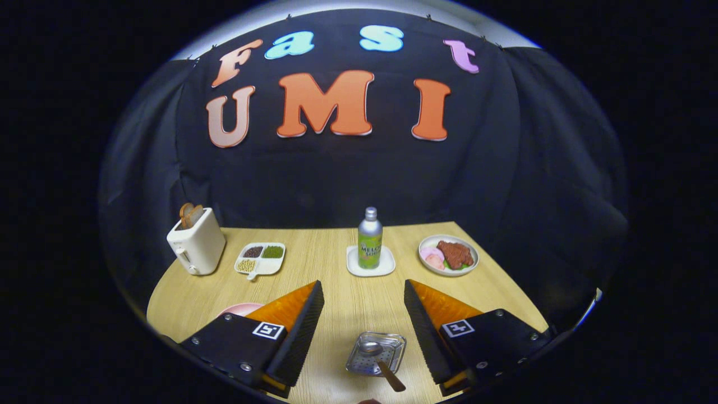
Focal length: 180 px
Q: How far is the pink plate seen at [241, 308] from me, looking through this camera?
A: 11.2 inches
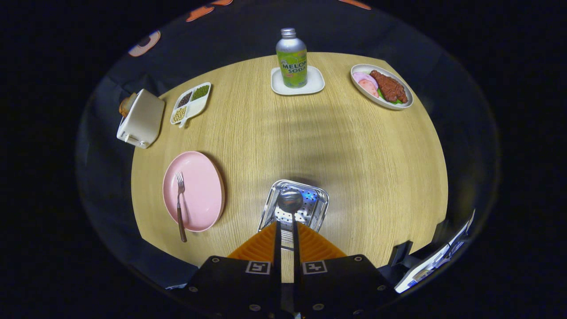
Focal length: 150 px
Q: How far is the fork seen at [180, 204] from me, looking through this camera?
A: 10.6 inches
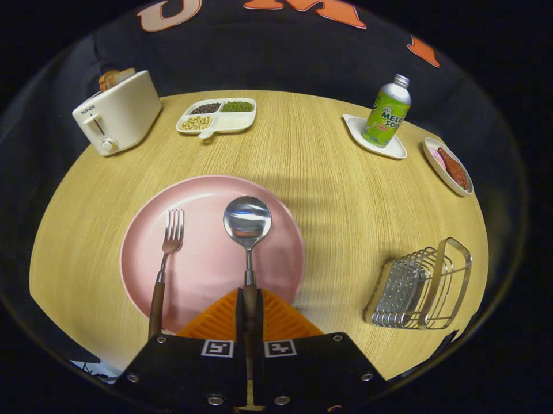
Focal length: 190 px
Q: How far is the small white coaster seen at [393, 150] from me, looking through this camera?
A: 13.1 inches
